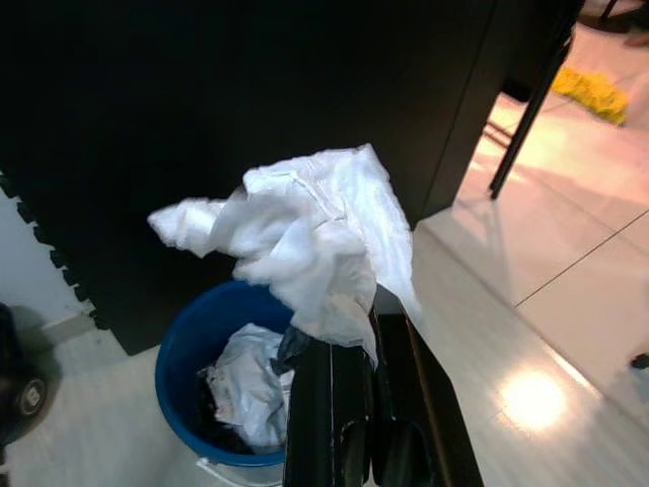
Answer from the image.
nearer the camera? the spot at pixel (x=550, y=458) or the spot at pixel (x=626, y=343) Closer: the spot at pixel (x=550, y=458)
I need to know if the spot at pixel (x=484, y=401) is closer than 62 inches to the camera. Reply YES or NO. YES
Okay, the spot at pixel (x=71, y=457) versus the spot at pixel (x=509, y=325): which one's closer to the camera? That's the spot at pixel (x=71, y=457).
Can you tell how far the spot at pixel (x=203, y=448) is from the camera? Close to 20 inches.
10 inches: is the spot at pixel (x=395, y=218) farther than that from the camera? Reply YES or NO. NO
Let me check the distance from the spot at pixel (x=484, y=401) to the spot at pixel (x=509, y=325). Approximately 9 inches.
